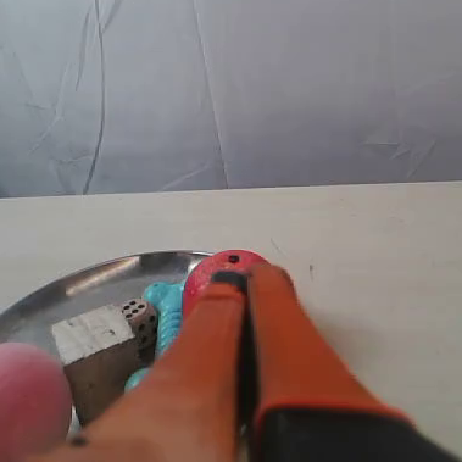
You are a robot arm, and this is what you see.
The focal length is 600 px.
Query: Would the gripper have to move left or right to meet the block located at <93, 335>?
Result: For the block located at <93, 335>, it's left.
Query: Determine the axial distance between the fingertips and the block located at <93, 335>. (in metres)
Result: Something like 0.246 m.
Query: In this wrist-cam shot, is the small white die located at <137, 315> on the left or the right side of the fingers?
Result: Left, judging by the image.
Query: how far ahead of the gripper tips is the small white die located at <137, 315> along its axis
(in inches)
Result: Around 11.6 in to go.
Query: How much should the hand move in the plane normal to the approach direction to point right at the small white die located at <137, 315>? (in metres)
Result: You'd move 0.083 m to the left and 0.208 m down.
